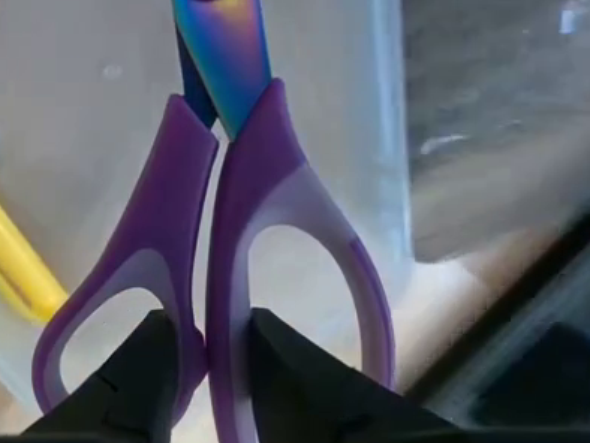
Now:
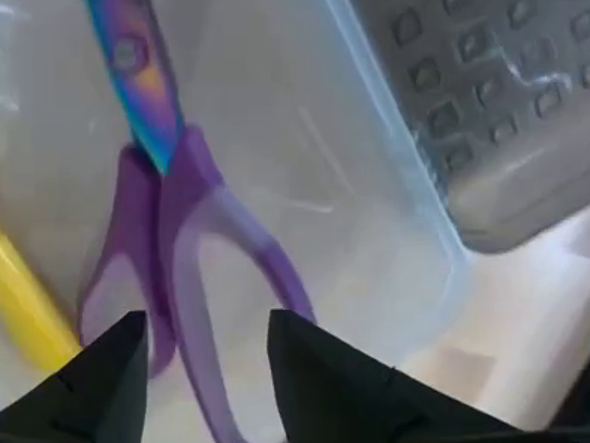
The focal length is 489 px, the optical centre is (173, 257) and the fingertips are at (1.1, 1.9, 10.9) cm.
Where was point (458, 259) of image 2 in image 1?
[402, 264]
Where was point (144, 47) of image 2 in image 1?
out of view
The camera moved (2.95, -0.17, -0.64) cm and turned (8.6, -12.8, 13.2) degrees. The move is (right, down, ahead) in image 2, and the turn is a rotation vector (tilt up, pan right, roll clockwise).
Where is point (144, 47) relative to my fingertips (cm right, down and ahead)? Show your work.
Same point in image 1: out of view, so can't triangulate
Depth ≈ 13.0 cm
Right of the camera = (x - centre x) × depth / focal length = (144 - 173) × 13.0 / 489 = -0.8 cm
Down from the camera = (y - centre y) × depth / focal length = (47 - 257) × 13.0 / 489 = -5.6 cm
Offset = (right, down, depth) - fingertips = (-0.8, -5.6, 13.0) - (1.1, 1.9, 10.9) = (-1.9, -7.5, 2.1) cm
Between the fingers? no
